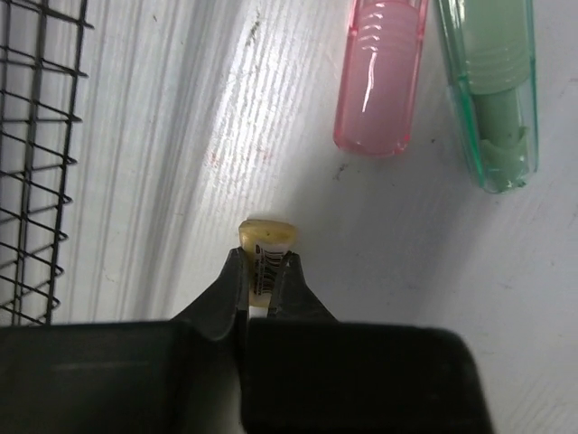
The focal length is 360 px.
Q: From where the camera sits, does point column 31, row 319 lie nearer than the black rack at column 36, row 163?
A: No
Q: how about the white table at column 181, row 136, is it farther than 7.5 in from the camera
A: No
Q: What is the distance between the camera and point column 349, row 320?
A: Roughly 0.159 m
